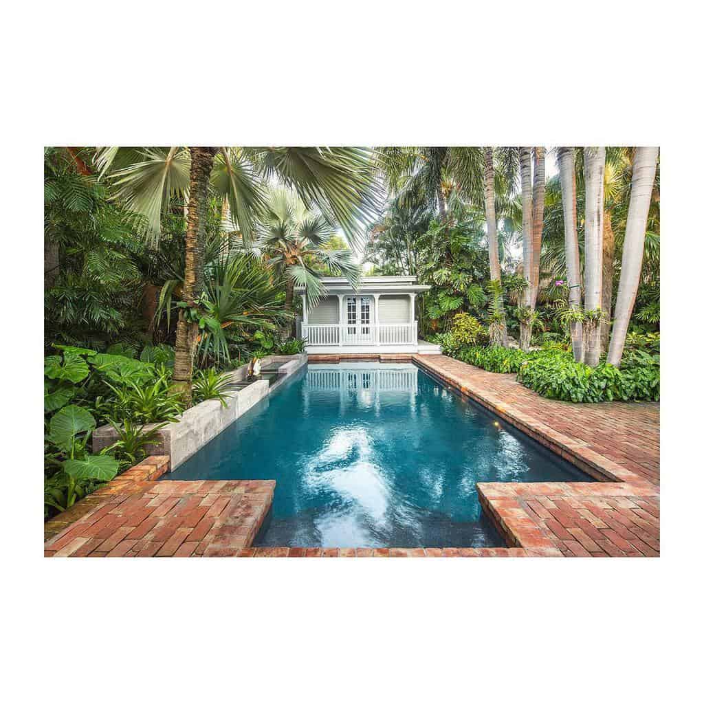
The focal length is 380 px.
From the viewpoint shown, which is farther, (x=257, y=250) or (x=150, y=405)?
(x=257, y=250)

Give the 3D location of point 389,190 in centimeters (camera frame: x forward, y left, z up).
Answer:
(1295, -129, 557)

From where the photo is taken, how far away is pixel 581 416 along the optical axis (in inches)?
177

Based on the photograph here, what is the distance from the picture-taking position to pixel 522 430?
4.24 metres

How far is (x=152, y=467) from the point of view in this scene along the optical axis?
9.30ft

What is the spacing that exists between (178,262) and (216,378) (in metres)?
1.90

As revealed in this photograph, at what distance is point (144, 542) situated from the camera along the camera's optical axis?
189 centimetres

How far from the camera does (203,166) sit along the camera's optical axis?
3.79 meters

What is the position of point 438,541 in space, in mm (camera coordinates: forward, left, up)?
(2205, -509, -1108)

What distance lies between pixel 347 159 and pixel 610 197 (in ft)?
34.9

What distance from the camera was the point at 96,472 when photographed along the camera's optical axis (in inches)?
88.0

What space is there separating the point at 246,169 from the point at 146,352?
2705mm

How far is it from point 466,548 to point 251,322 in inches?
135

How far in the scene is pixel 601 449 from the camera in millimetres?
3291

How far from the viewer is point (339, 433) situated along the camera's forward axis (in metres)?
4.64

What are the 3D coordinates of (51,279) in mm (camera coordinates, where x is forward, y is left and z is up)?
(3900, 3114, 751)

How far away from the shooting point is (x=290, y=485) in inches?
121

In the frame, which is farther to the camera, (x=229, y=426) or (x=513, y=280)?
(x=513, y=280)

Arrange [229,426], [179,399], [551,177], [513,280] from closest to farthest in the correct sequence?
[179,399] < [229,426] < [513,280] < [551,177]

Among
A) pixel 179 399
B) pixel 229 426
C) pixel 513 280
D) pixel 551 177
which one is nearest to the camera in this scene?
pixel 179 399

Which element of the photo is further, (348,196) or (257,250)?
(257,250)

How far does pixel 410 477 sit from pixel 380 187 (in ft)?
7.97

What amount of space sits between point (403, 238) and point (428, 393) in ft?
56.5
